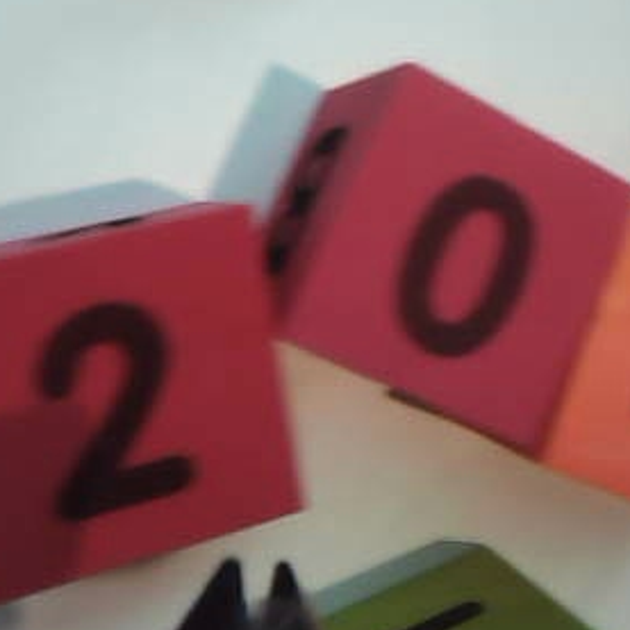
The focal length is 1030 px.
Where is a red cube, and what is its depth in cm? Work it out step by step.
Pixel: (110, 390)
Edges: (78, 230), (146, 555)
Size in pixels = √((146 − 78)² + (555 − 230)²) = 332 px
Real size ≈ 5.1 cm
Depth = focal length × real size / size in pixels = 1030 × 5.1 / 332 = 15.8 cm
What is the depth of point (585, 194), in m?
0.181
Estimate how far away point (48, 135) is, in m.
0.202
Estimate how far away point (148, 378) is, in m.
0.158
